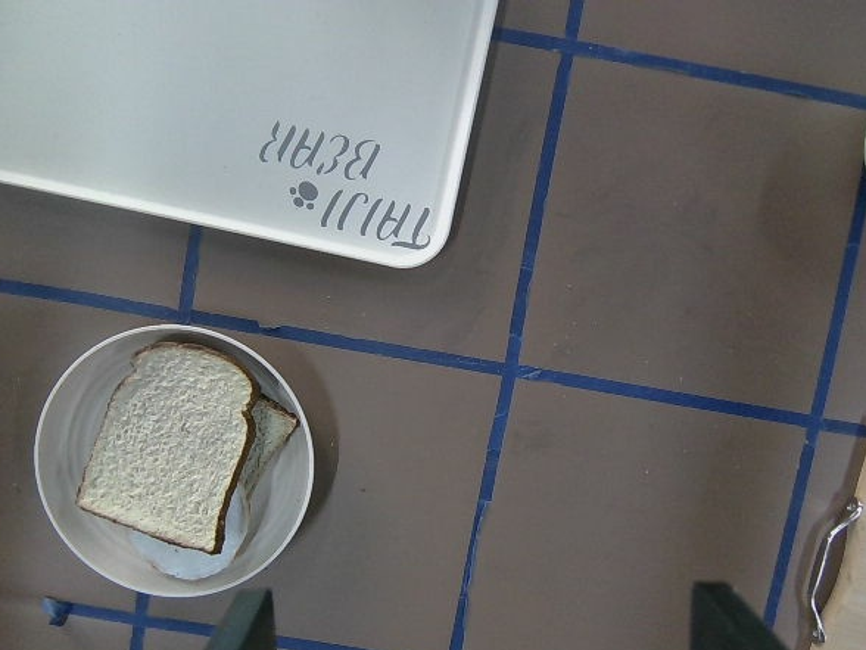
[INFO] L/R of the bread at (177, 431) w.r.t. gripper: left
[INFO] forward gap from fingertips along the gripper's pointing direction to the bread at (177, 431): 32.0cm
